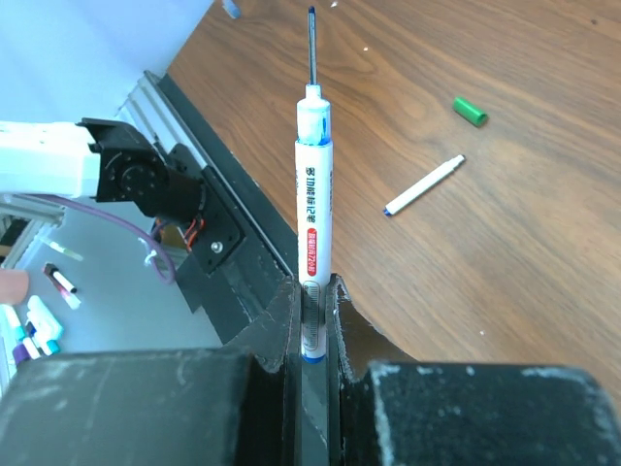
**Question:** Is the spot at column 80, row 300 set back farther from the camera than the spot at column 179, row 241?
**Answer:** yes

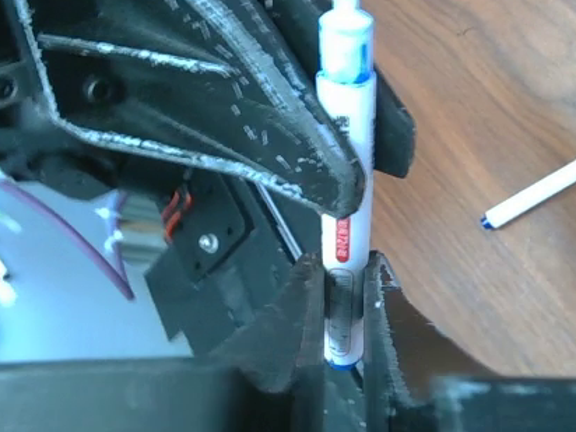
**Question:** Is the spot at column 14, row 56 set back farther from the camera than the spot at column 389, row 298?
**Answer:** yes

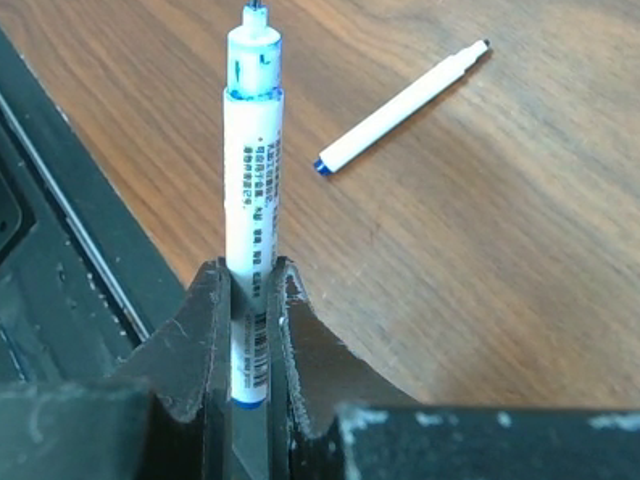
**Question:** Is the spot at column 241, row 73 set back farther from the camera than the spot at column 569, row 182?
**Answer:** no

